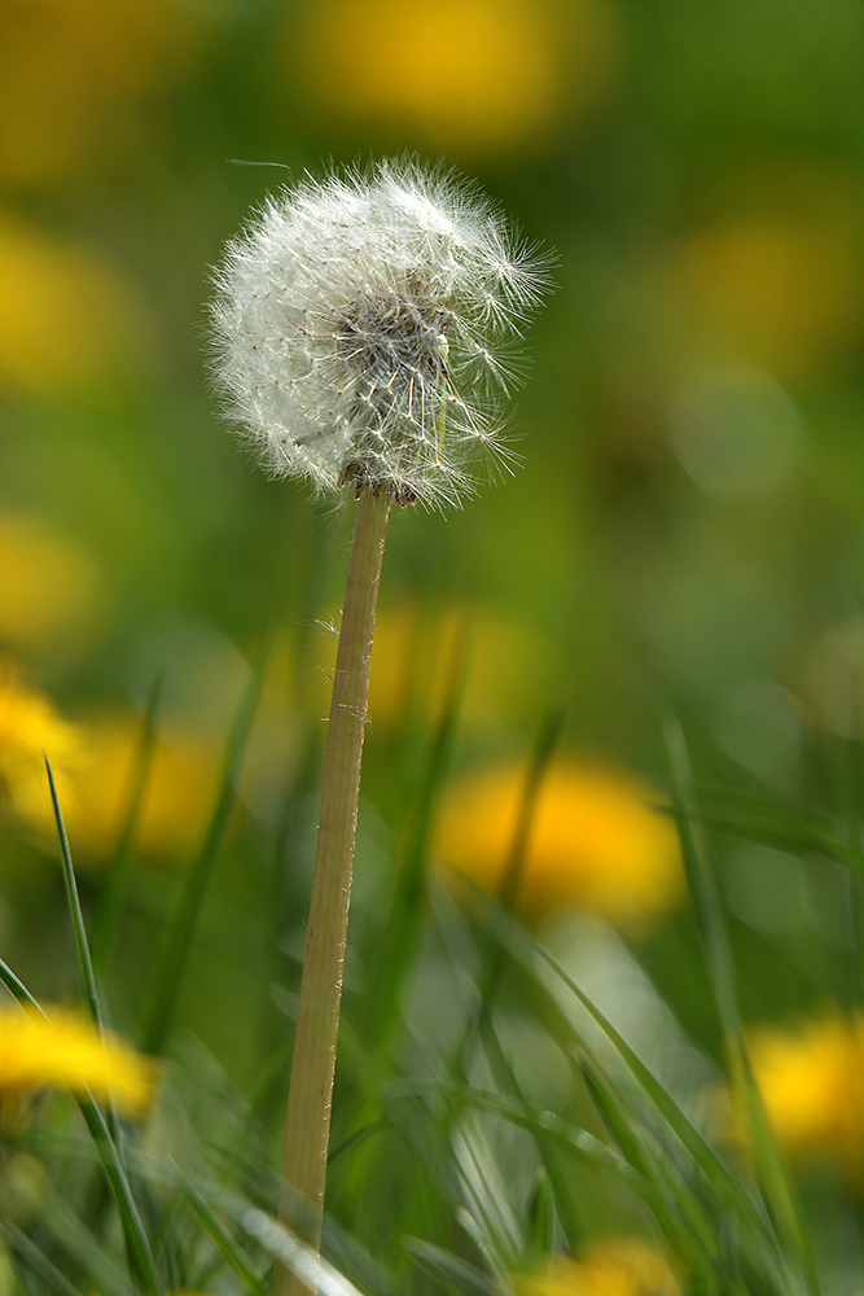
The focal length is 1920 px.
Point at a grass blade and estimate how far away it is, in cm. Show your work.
Pixel: (197, 887)
Opposite edges: (148, 1053), (259, 666)
Size in pixels = √((259 − 148)² + (1053 − 666)²) = 403 px
True size ≈ 5.8 cm
Distance = focal length × true size ÷ size in pixels = 1920 × 5.8 ÷ 403 = 27.6 cm
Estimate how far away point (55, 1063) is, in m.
0.24
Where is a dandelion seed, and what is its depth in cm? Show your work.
Pixel: (375, 331)
Opposite edges: (341, 486), (408, 160)
Size in pixels = √((408 − 341)² + (486 − 160)²) = 333 px
True size ≈ 3.9 cm
Distance = focal length × true size ÷ size in pixels = 1920 × 3.9 ÷ 333 = 22.5 cm
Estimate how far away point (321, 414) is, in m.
0.22
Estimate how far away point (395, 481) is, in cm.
20.9
